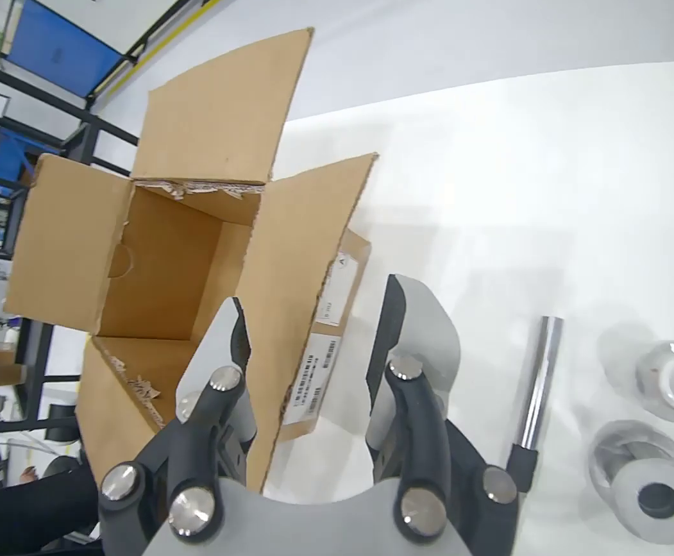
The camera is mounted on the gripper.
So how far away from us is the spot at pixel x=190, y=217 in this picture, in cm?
The depth is 48.1 centimetres.

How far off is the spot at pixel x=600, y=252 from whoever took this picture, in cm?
It's about 23.6 centimetres away.

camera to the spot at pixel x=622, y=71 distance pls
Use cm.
It's about 24.6 centimetres away.

